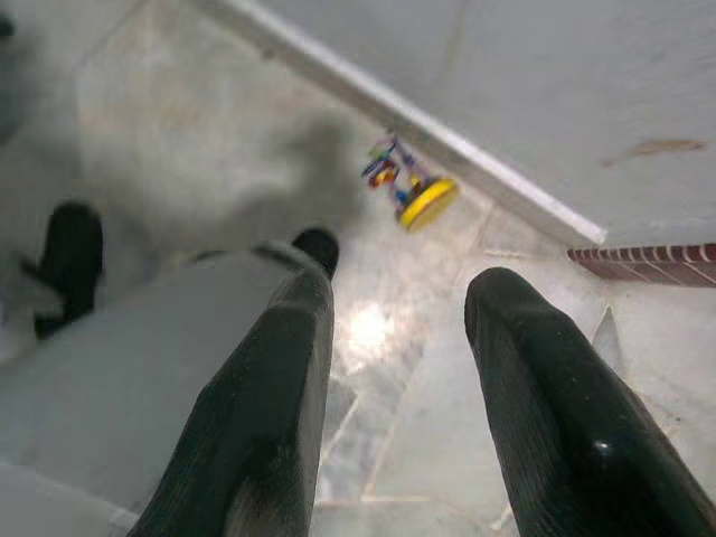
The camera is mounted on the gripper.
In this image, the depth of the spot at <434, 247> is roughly 628 mm.
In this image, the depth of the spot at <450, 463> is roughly 631 mm.
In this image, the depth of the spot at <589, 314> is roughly 639 mm.
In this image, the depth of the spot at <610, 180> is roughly 435 mm.
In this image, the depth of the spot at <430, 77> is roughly 454 mm.
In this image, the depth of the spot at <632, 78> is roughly 304 mm.
